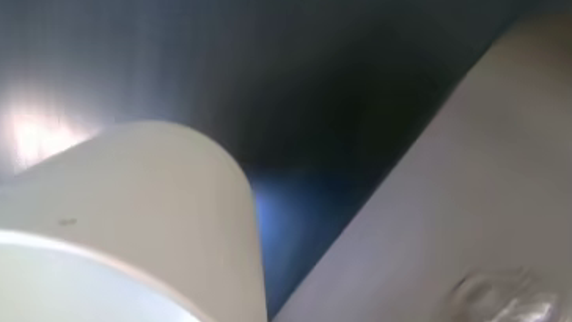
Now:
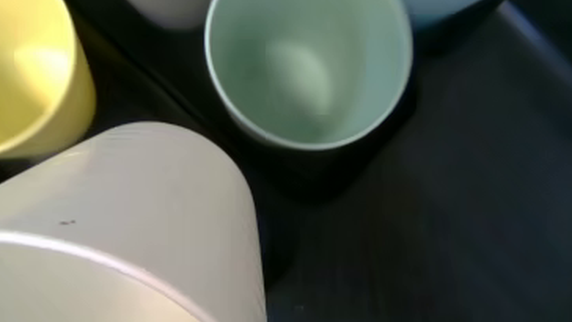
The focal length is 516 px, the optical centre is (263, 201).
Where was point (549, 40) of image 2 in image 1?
out of view
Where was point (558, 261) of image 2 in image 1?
out of view
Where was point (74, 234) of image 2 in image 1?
on the gripper
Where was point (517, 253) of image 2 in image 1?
out of view
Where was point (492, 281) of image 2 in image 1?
out of view
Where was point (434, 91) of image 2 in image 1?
out of view
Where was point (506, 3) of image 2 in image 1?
out of view
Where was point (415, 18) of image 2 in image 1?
out of view
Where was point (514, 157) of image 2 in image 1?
out of view
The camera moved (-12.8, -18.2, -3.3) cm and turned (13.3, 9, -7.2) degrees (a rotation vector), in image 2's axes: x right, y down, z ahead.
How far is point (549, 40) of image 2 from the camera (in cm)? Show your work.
Match in image 1: out of view, so can't triangulate
Depth ≈ 28.3 cm
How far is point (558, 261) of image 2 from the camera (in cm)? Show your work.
Match in image 1: out of view, so can't triangulate
Depth ≈ 28.5 cm
